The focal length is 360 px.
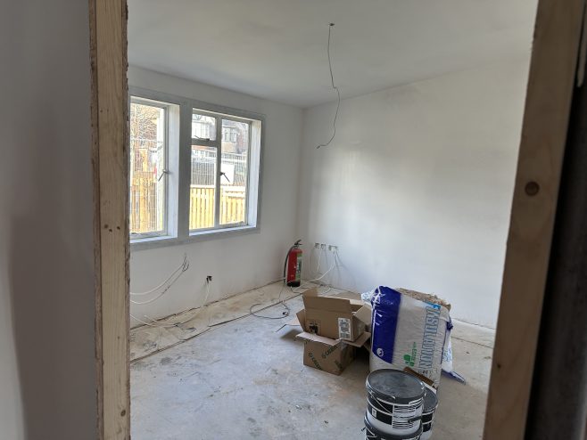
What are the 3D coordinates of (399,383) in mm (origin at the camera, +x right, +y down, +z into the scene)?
(591, 915, 2018)

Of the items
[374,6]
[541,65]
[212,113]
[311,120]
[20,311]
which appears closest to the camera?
[541,65]

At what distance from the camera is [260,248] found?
473 cm

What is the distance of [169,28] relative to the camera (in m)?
2.49

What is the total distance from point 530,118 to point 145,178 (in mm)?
3380

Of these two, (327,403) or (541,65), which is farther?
(327,403)

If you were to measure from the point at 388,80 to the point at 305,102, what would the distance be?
1.16 m

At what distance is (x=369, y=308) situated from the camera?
3076 mm

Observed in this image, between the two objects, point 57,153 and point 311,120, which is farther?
point 311,120

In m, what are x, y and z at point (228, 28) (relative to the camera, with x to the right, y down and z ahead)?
(-0.45, -1.35, 2.53)

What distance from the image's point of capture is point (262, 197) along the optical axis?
462 centimetres

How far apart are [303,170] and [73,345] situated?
4.34m

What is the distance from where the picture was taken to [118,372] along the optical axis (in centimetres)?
104

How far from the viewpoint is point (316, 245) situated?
5156mm

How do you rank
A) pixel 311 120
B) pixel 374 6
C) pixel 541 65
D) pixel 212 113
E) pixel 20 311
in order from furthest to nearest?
pixel 311 120
pixel 212 113
pixel 374 6
pixel 20 311
pixel 541 65

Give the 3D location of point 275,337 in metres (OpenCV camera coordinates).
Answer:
(-0.17, 1.10, 3.40)

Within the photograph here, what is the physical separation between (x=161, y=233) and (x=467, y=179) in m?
3.26

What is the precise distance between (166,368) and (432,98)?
12.4 feet

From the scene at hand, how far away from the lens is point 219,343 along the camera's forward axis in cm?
321

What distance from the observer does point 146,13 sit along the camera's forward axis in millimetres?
2279

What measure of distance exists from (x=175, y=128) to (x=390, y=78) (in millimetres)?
2337

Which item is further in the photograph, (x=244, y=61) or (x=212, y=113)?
(x=212, y=113)

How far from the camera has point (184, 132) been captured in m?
3.53
